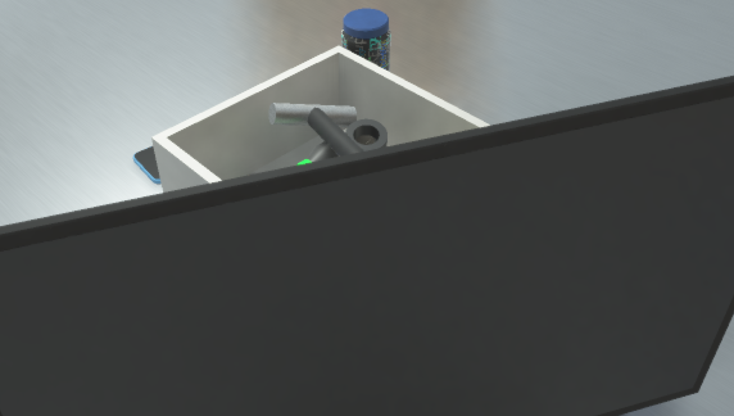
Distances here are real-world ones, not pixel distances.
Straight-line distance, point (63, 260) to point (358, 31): 73.3 centimetres.
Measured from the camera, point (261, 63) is 127.5 centimetres away.
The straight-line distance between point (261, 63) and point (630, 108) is 90.4 centimetres.
